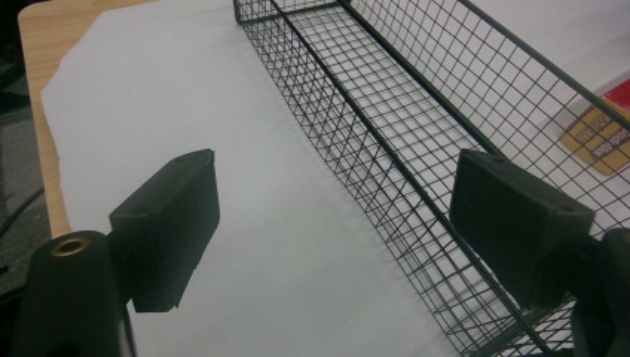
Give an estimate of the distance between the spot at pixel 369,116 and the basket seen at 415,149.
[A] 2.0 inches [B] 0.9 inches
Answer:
A
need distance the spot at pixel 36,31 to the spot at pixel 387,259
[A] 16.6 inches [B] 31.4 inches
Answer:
A
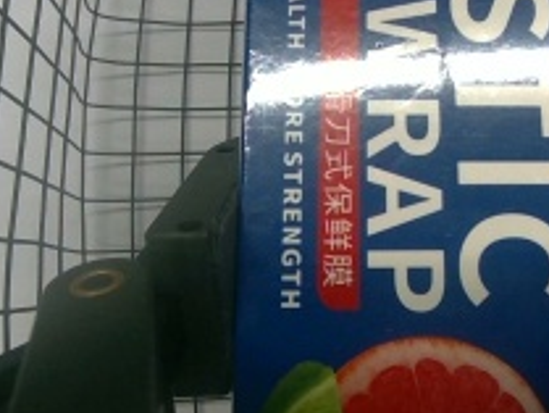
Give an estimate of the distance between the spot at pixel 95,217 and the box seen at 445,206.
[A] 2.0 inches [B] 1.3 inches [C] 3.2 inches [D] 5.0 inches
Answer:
D
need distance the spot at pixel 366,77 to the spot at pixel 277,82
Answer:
0.4 inches
